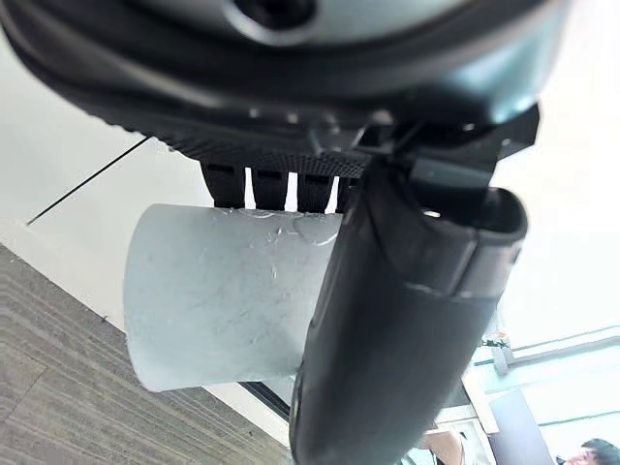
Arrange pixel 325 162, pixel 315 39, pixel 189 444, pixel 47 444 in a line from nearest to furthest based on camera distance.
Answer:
pixel 315 39 < pixel 325 162 < pixel 47 444 < pixel 189 444

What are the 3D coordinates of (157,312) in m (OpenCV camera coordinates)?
(-0.053, 0.022, 0.094)

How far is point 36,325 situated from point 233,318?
829 mm

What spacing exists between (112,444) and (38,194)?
578 mm

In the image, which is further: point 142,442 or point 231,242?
point 142,442

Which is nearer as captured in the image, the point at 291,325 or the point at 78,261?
the point at 291,325

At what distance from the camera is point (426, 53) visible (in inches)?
1.66

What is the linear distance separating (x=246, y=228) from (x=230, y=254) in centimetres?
1.2

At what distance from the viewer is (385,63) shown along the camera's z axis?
4.3cm

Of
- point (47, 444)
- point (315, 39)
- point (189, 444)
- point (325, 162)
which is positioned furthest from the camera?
point (189, 444)

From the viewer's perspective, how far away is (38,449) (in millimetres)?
563

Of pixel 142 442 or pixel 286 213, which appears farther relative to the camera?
pixel 142 442

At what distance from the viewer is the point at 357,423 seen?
6.3 cm

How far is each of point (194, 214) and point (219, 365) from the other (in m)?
0.053

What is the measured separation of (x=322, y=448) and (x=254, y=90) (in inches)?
3.03

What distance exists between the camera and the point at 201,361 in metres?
0.098

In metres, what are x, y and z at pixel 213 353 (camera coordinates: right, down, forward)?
(-0.036, 0.036, 0.097)

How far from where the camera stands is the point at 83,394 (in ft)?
2.210

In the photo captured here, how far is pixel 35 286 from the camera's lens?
670mm

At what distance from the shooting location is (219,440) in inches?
37.12

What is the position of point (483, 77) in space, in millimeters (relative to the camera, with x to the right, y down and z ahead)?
(24, -25, 44)

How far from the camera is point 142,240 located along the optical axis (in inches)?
3.80
